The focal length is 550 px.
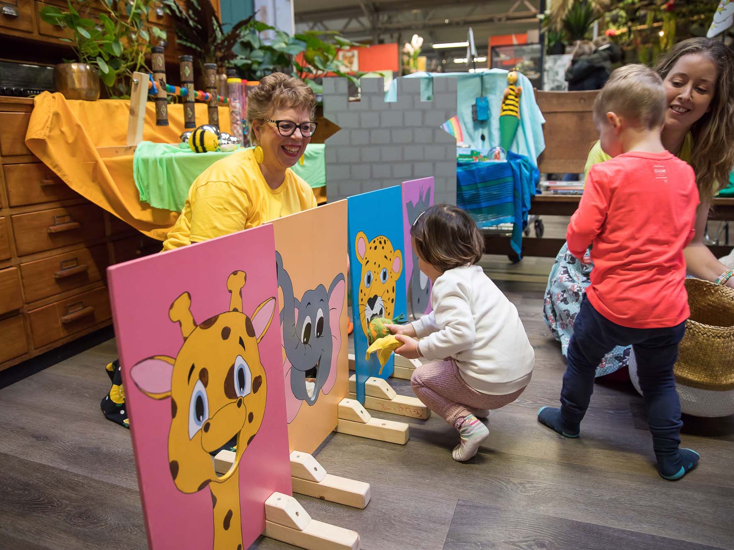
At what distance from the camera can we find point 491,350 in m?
1.50

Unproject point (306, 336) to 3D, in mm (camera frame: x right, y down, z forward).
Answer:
(-164, 167, 1470)

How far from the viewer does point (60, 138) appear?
2.22 metres

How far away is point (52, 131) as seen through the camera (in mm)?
2173

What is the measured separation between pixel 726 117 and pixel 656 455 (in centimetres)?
103

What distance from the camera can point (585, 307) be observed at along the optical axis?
154cm

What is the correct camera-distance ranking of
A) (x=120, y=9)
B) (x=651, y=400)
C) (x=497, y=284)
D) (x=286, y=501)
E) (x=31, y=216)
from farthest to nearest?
(x=497, y=284) > (x=120, y=9) > (x=31, y=216) > (x=651, y=400) > (x=286, y=501)

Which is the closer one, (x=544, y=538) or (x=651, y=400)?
(x=544, y=538)

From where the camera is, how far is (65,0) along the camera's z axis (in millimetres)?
2453

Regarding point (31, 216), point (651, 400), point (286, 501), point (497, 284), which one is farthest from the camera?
point (497, 284)

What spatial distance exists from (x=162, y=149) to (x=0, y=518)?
1531 mm

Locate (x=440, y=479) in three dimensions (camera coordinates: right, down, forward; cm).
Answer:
(20, 56, 150)

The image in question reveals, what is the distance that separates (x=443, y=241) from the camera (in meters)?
1.53

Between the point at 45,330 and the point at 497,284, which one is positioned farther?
the point at 497,284

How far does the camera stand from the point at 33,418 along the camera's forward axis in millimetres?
1873

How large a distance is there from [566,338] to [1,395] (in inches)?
88.1

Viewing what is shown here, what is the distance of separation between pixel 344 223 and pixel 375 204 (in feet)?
0.71

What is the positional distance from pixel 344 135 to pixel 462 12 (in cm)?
1019

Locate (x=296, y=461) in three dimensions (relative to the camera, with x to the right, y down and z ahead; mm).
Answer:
(-186, 489, 1431)

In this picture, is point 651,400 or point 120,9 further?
point 120,9

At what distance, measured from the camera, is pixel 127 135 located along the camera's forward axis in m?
2.44

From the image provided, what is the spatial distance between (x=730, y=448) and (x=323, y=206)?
139 cm

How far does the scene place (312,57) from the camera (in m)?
3.55
